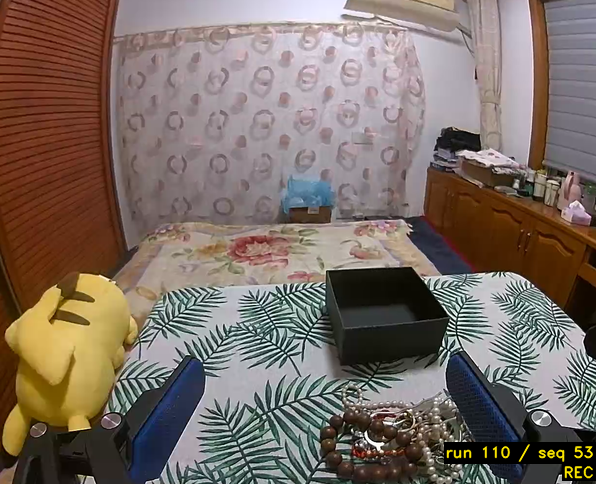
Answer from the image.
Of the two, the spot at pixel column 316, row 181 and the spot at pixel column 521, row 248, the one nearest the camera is the spot at pixel column 521, row 248.
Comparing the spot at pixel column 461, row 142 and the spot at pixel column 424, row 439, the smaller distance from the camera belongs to the spot at pixel column 424, row 439.
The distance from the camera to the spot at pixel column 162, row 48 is 1.70 metres.
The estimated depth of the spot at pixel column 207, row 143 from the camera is 2.02 metres.
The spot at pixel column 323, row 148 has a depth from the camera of 2.15 metres.
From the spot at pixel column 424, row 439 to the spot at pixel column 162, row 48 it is 2.47 metres.
